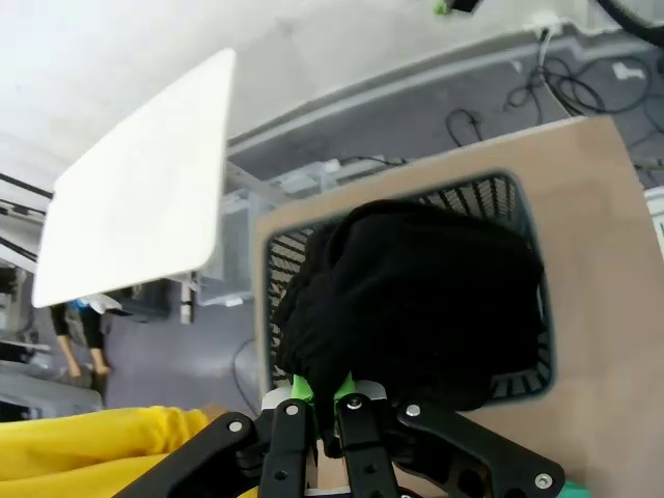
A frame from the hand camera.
3D dist the basket at 510,191 to the spot at pixel 165,289 (feet)	6.9
lens-to-spot at pixel 165,289 distance (feet)	6.9
less depth (the spot at pixel 246,355 vs the basket at 510,191)	basket at 510,191
the spot at pixel 239,398 range from camera (feet)	5.5
farther from lens, the spot at pixel 296,198 or the spot at pixel 70,297	spot at pixel 296,198
